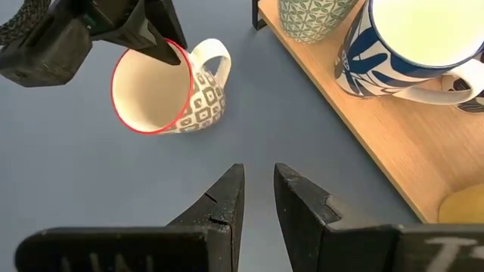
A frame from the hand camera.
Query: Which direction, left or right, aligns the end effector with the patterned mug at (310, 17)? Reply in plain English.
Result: The patterned mug at (310, 17) lies to the gripper's right.
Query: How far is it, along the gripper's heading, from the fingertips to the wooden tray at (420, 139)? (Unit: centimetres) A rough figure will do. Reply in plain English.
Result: Moving straight along its axis, the tool tip reaches the level of the wooden tray at (420, 139) after 16 cm.
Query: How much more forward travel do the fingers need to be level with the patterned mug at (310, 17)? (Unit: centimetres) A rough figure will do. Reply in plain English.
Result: The fingertips would draw even with the patterned mug at (310, 17) after a forward move of 16 cm.
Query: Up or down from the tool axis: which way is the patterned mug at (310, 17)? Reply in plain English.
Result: In the end effector's frame, pointing straight at the patterned mug at (310, 17) requires the gripper to move up.
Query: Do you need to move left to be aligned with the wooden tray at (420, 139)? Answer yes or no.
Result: No.
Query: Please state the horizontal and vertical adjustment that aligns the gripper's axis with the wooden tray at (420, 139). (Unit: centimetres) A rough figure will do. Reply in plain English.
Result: In the tool frame, pointing the fingers straight at the wooden tray at (420, 139) calls for a shift of 19 cm to the right and 4 cm down.
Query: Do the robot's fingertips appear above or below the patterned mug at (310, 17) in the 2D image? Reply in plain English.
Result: In the 2D image, the robot's fingertips are below the patterned mug at (310, 17).
